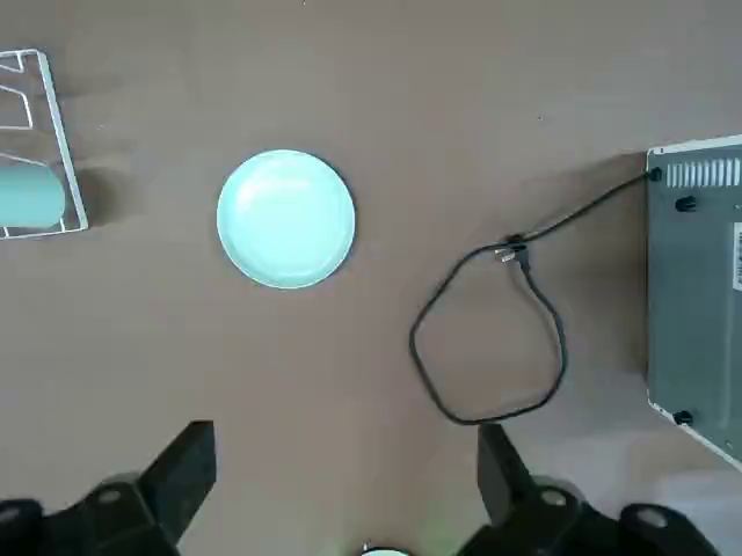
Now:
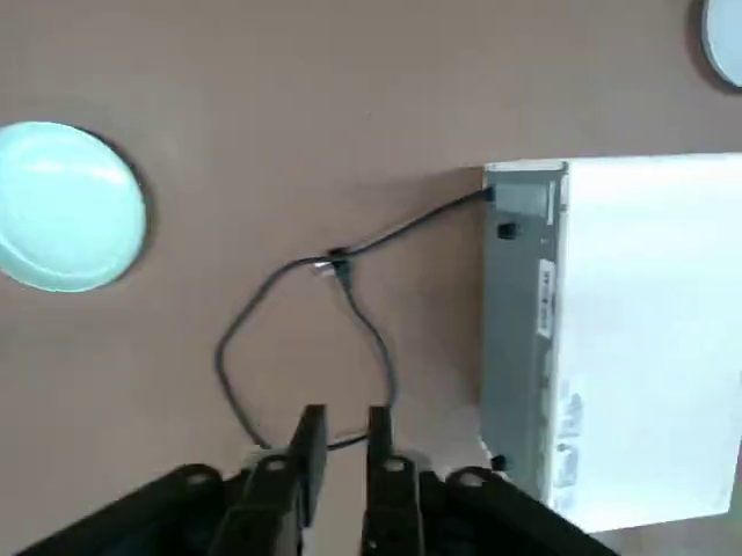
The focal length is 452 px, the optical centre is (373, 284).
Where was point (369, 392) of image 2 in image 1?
[542, 365]
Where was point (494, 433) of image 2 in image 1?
[673, 394]
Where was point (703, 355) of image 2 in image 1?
out of view
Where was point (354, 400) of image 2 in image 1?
[529, 373]
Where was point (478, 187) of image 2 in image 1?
[640, 171]
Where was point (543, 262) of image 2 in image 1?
[737, 224]
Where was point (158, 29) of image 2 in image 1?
[363, 65]
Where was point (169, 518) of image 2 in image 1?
on the gripper
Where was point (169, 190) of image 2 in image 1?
[372, 197]
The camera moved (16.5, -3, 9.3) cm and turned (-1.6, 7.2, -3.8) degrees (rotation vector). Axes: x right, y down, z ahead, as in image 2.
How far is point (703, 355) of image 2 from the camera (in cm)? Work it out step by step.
In image 1: out of view, so can't triangulate
Depth by eye ~ 40.4 cm
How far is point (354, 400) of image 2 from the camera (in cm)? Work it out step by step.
In image 1: (529, 373)
Lens distortion: small
With the camera's turn undone = (529, 373) rotated by (1.6, -7.2, 3.8) degrees = (462, 365)
Parallax in x = 462 - 354 = 108 px
Pixels from centre = 462 - 373 = 89 px
Depth = (focal length * move right - pixels from centre * move ahead) / parallax = (452 * 16.5 - 89 * 9.3) / 108 = (7458 - 827.7) / 108 = 6630.3 / 108 = 61.4 cm
